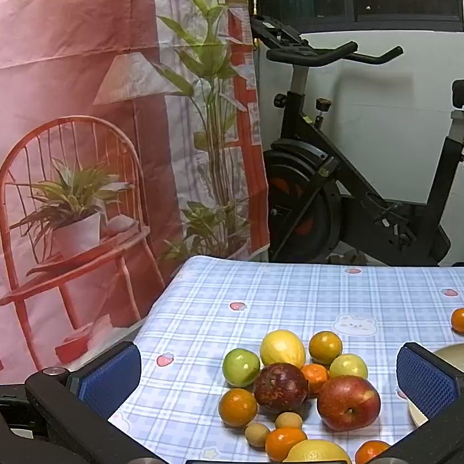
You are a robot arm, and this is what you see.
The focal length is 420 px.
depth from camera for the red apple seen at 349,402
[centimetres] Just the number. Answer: 35.3
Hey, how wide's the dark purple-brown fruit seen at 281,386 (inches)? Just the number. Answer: 2.1
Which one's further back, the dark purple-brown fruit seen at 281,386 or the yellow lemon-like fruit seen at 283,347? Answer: yellow lemon-like fruit
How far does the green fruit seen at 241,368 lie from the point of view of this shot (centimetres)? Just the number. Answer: 42.9
